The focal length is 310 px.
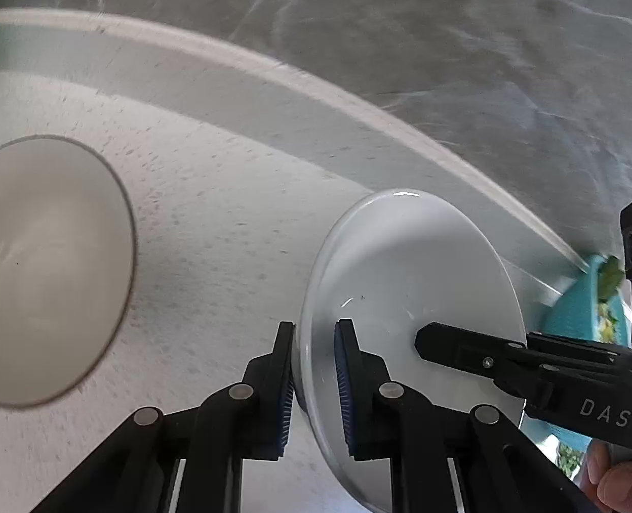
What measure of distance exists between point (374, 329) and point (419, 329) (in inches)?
1.19

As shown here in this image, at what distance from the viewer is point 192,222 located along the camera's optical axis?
17.4cm

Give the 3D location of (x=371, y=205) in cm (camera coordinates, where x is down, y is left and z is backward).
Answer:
(-2.2, -2.4, -13.3)

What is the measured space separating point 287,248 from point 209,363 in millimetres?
84

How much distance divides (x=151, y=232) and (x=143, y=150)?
0.061 meters

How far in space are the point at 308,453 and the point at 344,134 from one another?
20.7 centimetres

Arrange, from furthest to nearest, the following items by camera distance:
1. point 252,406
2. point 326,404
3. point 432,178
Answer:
point 432,178 > point 326,404 > point 252,406

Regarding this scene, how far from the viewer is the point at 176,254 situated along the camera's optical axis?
6.47 inches

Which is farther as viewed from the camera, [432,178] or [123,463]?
[432,178]

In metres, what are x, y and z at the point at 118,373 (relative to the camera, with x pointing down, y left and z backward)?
(0.060, 0.103, -0.130)

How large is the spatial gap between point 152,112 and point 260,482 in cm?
25.1

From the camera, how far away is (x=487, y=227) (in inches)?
10.27

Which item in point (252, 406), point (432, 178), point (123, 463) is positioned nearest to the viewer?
point (123, 463)

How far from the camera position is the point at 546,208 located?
0.795 feet

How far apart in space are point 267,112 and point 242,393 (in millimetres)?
179

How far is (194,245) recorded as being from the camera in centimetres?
17.0

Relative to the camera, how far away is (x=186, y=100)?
0.187 meters

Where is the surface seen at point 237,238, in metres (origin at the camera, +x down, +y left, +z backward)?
(-0.011, 0.047, -0.182)

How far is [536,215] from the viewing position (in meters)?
0.253

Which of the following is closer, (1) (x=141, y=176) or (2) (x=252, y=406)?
(2) (x=252, y=406)

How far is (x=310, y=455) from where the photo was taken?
0.513 feet

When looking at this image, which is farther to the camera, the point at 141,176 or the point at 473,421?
the point at 141,176

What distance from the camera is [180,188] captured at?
17.7 centimetres
